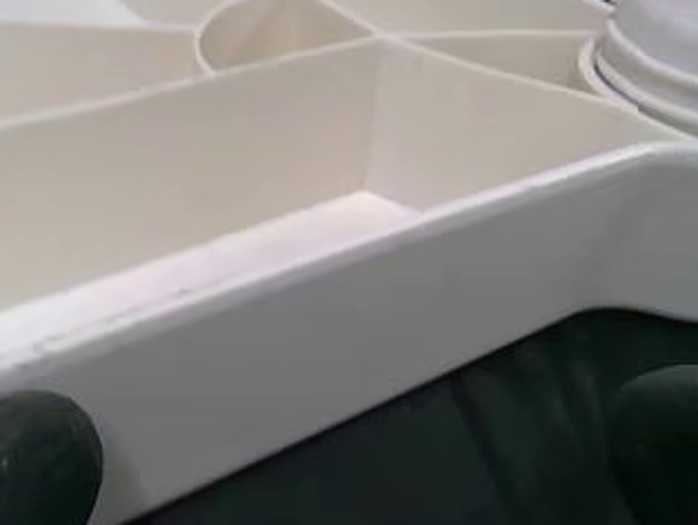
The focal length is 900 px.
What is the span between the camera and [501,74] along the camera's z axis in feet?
0.507

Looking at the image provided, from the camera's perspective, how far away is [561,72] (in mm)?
168

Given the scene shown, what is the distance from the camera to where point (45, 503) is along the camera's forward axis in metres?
0.079

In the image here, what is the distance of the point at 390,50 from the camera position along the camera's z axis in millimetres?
184

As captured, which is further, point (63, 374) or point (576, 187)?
point (576, 187)

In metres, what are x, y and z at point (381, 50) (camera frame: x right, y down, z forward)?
(0.006, -0.042, 0.184)

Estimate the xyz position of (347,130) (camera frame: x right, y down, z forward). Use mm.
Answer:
(0, -26, 179)

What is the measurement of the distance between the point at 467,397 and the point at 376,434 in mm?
20

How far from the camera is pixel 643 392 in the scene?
102 millimetres

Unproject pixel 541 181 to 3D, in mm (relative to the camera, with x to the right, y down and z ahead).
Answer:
(32, -13, 154)

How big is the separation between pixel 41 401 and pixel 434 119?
0.097 meters

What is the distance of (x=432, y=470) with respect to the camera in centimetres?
14.2

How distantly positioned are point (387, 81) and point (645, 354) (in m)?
0.070

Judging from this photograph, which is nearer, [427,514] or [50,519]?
[50,519]

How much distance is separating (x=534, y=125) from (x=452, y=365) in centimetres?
4.2

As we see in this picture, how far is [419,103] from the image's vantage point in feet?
0.559

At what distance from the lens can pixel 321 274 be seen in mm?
115

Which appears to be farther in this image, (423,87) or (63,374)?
(423,87)

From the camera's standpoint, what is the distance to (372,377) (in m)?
0.138

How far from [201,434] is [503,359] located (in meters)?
0.066

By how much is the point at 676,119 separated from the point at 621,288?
1.21 inches
